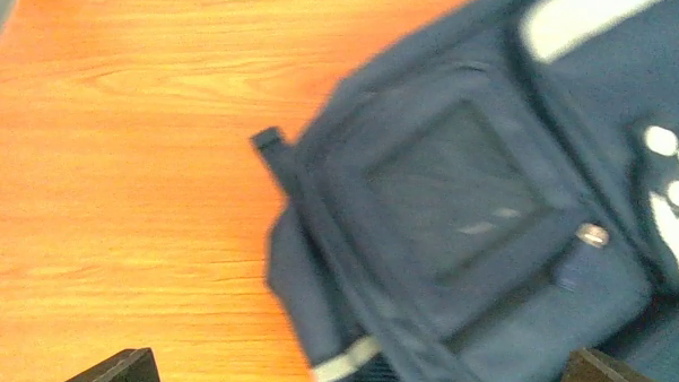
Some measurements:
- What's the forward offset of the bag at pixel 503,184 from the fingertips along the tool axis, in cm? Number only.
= 16.2
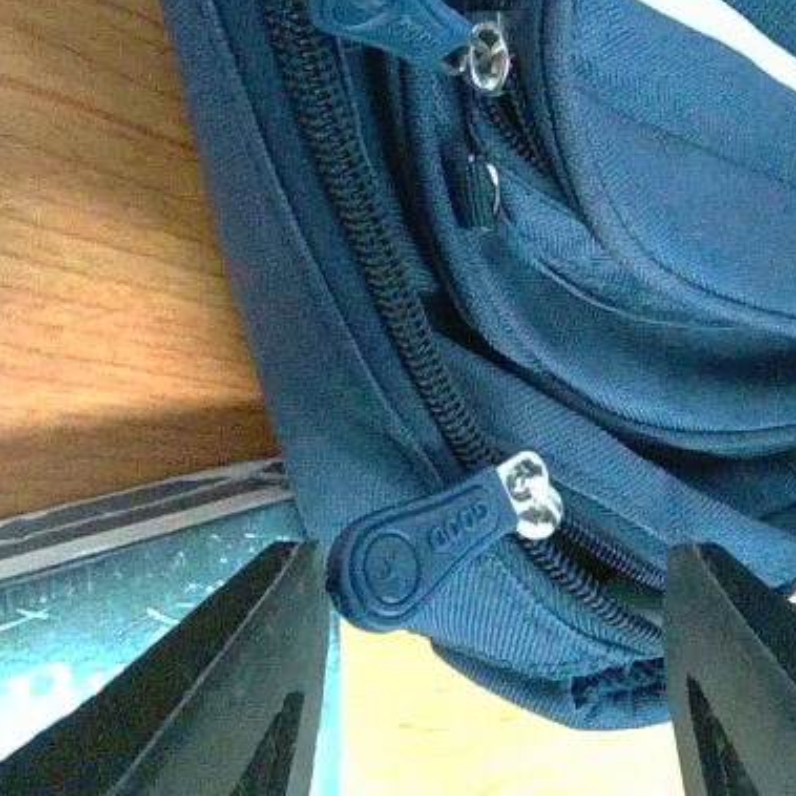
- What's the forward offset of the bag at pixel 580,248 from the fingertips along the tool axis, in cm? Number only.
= 5.6
